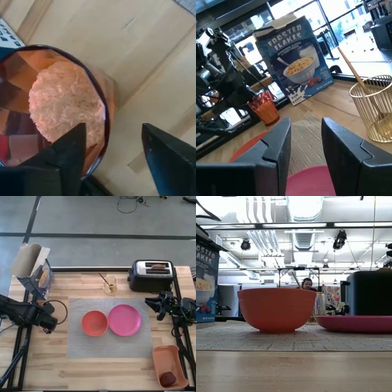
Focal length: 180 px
Side offset from my fingertips to the small orange cup at [45, 103]?
(A) 4.8 cm to the right
(B) 4.8 cm to the left
Answer: (B) 4.8 cm to the left
Distance the end effector must still advance to draw even with the small orange cup at [45, 103]?
(A) 2.2 cm
(B) 9.2 cm
(C) 4.5 cm
Answer: (A) 2.2 cm
How far up or down in the gripper frame must the TCP shift to be aligned with the small orange cup at [45, 103]?
Answer: 0.9 cm up
